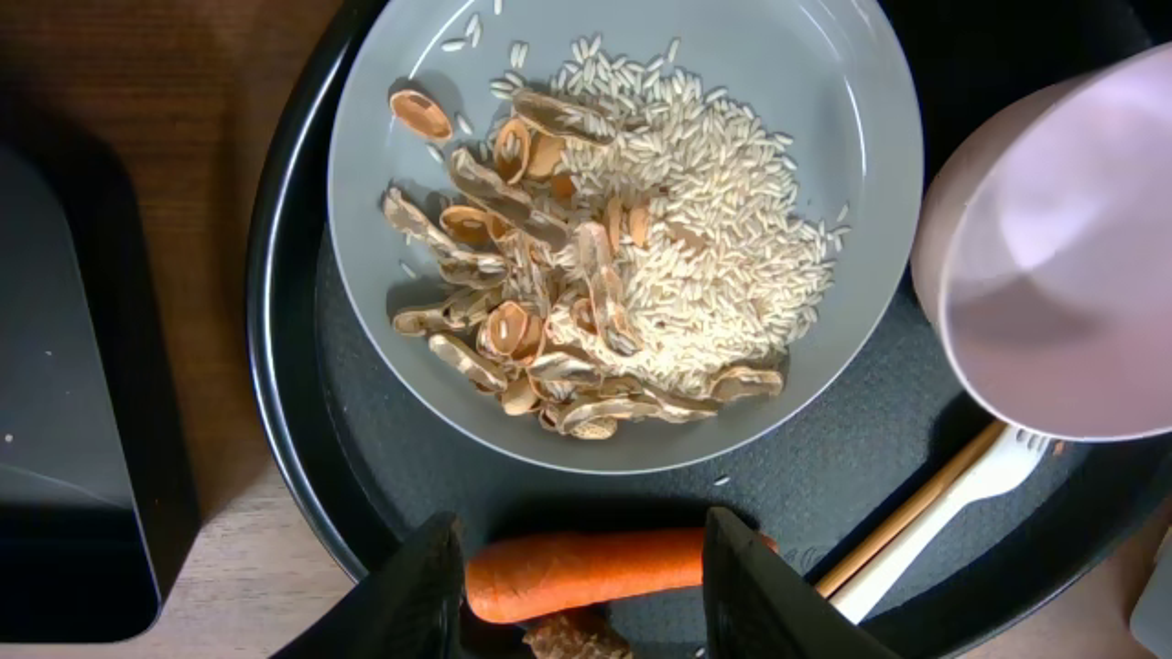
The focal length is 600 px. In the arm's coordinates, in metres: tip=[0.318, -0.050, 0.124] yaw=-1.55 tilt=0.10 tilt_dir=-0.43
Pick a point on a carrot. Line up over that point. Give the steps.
Carrot: at (539, 575)
Going straight down, the gripper lands at: (571, 316)
Error right in the image ≈ -0.013 m
Error up in the image ≈ -0.114 m
Image right, in the arm's axes = (cos(yaw), sin(yaw)) = (cos(-1.55), sin(-1.55)) = (0.021, -1.000)
Image up, in the arm's axes = (-sin(yaw), cos(yaw)) = (1.000, 0.021)
Move = error right × image right + error up × image up = -0.013 × (0.021, -1.000) + (-0.114) × (1.000, 0.021) = (-0.114, 0.011) m
Goal = tip + move = (0.318, -0.050) + (-0.114, 0.011) = (0.204, -0.039) m
Distance to move = √((-0.114)² + 0.011²) = 0.115 m
Lined up before moving (within 0.02 m)? 0.115 ≥ 0.02, so no
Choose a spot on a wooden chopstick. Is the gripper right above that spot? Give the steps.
Wooden chopstick: at (962, 460)
Going straight down, the gripper lands at: (571, 316)
Error right in the image ≈ 0.165 m
Error up in the image ≈ -0.074 m
Image right, in the arm's axes = (cos(yaw), sin(yaw)) = (cos(-1.55), sin(-1.55)) = (0.021, -1.000)
Image up, in the arm's axes = (-sin(yaw), cos(yaw)) = (1.000, 0.021)
Move = error right × image right + error up × image up = 0.165 × (0.021, -1.000) + (-0.074) × (1.000, 0.021) = (-0.071, -0.167) m
Goal = tip + move = (0.318, -0.050) + (-0.071, -0.167) = (0.247, -0.217) m
Distance to move = √((-0.071)² + (-0.167)²) = 0.181 m
Lined up (within 0.02 m)? 0.181 ≥ 0.02, so no
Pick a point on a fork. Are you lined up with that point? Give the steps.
Fork: at (1011, 458)
Going straight down, the gripper lands at: (571, 316)
Error right in the image ≈ 0.177 m
Error up in the image ≈ -0.067 m
Image right, in the arm's axes = (cos(yaw), sin(yaw)) = (cos(-1.55), sin(-1.55)) = (0.021, -1.000)
Image up, in the arm's axes = (-sin(yaw), cos(yaw)) = (1.000, 0.021)
Move = error right × image right + error up × image up = 0.177 × (0.021, -1.000) + (-0.067) × (1.000, 0.021) = (-0.063, -0.178) m
Goal = tip + move = (0.318, -0.050) + (-0.063, -0.178) = (0.255, -0.228) m
Distance to move = √((-0.063)² + (-0.178)²) = 0.189 m
Lined up (within 0.02 m)? 0.189 ≥ 0.02, so no
